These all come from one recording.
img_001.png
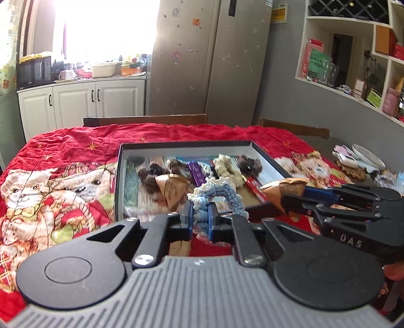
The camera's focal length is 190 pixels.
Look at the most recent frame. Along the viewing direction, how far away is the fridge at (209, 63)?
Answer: 49.9 inches
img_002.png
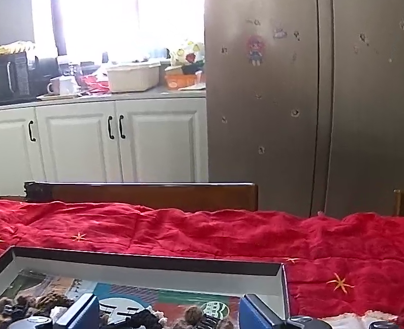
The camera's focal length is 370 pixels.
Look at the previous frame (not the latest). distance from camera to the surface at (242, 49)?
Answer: 50.1 inches
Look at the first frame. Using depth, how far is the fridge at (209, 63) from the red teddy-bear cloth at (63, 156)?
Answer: 48.1 inches
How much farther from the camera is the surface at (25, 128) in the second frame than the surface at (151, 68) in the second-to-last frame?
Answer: 26.8 inches
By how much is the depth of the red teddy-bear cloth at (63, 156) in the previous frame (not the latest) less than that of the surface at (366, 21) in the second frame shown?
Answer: 32.2 inches
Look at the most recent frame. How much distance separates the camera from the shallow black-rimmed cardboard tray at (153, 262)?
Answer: 15.4 inches
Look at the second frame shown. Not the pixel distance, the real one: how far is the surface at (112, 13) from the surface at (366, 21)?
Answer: 58.1 inches
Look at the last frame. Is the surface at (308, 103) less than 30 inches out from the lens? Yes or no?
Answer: no
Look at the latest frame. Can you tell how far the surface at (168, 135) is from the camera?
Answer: 69.7 inches
